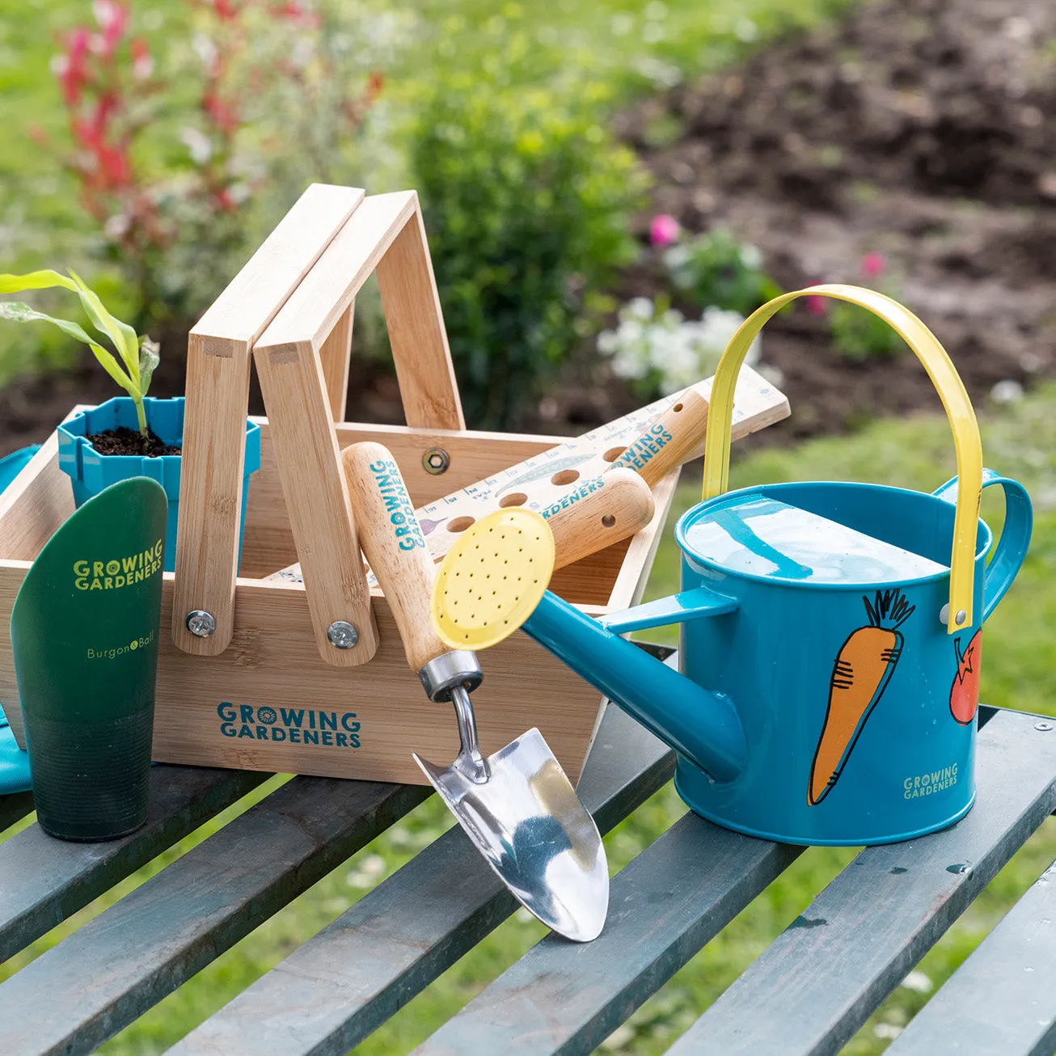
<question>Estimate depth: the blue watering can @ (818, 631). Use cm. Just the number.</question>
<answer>93.2</answer>
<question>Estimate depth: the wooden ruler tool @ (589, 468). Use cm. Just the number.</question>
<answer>108.4</answer>
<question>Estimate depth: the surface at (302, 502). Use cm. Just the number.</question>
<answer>94.7</answer>
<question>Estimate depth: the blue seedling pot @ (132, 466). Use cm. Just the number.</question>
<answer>103.7</answer>
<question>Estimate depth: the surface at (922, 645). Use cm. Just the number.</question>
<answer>93.7</answer>
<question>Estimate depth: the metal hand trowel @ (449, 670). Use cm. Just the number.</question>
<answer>91.6</answer>
